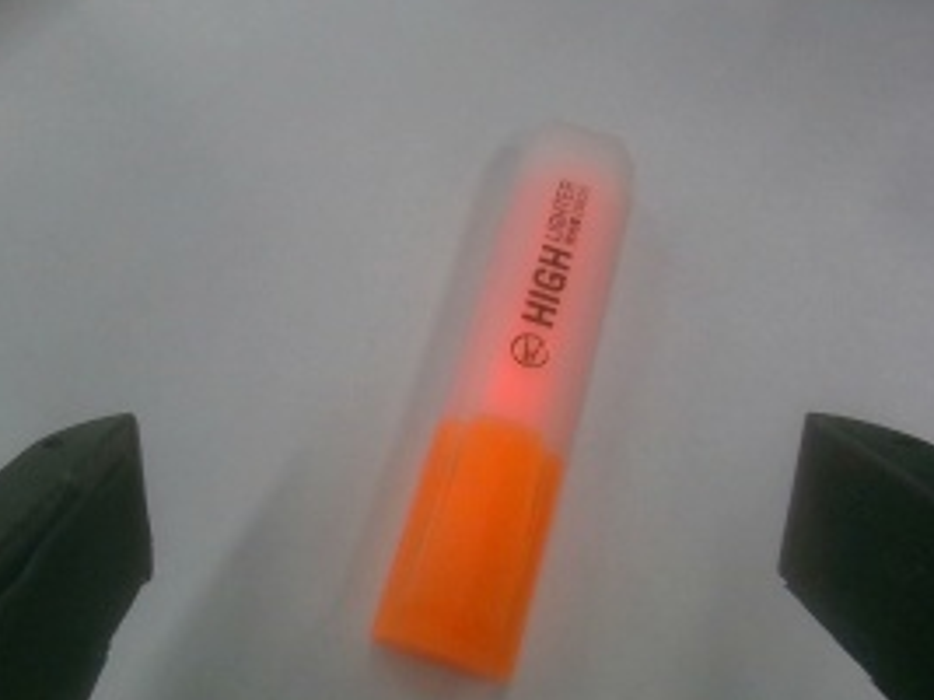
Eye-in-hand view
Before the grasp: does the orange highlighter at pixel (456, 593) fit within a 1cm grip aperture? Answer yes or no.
no
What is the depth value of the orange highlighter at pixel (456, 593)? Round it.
12cm
